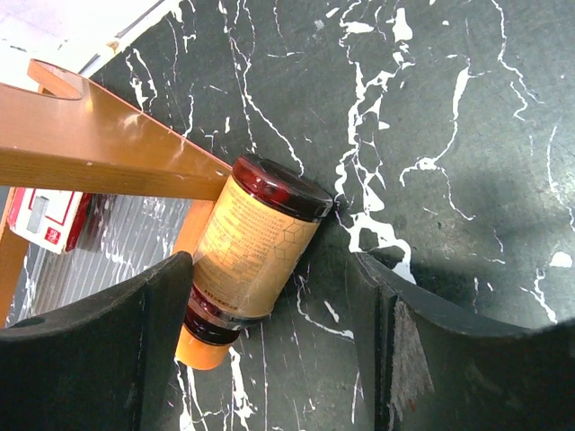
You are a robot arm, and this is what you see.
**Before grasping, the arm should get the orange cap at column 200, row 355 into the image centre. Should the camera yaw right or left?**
left

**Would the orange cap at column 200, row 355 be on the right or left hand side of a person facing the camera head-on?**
right

